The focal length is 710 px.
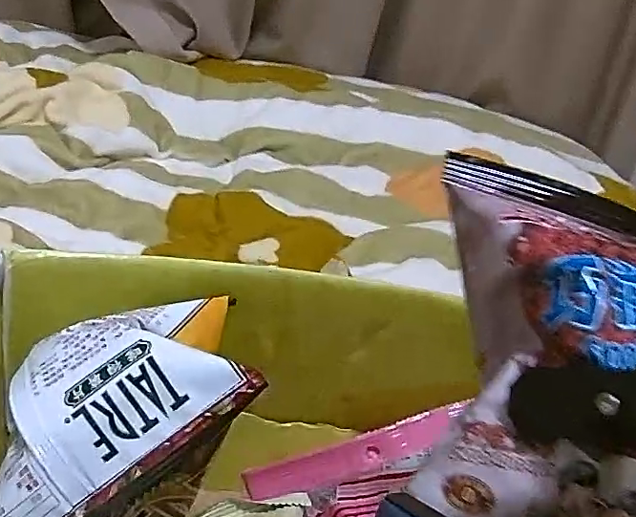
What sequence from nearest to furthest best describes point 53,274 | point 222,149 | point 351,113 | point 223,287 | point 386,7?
point 53,274, point 223,287, point 222,149, point 351,113, point 386,7

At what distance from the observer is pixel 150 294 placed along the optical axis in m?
0.277

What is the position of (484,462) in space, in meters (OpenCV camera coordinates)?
(0.046, 0.052, 0.181)

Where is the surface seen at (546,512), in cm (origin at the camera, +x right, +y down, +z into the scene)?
(6.3, 6.3, 17.3)

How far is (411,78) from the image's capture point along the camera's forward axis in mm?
1466

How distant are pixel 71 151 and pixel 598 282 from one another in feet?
2.625

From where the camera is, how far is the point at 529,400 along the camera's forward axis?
161mm

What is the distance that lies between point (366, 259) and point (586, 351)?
66.6cm

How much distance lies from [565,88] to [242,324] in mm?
1388

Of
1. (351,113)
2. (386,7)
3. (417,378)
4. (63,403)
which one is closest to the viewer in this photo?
(63,403)

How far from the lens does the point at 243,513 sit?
24.4cm

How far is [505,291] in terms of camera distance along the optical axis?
0.652 ft

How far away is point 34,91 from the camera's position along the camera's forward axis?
0.906 metres

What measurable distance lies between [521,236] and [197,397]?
103 millimetres

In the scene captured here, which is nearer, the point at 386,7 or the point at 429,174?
the point at 429,174

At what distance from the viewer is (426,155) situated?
43.25 inches

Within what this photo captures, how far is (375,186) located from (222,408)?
0.838 m

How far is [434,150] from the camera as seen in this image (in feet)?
3.656

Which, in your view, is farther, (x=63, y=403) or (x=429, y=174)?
(x=429, y=174)

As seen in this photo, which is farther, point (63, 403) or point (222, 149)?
point (222, 149)

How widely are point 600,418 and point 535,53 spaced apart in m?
1.426

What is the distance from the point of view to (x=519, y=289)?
0.195 metres

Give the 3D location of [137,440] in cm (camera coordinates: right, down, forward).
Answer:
(-5.0, 5.1, 19.0)
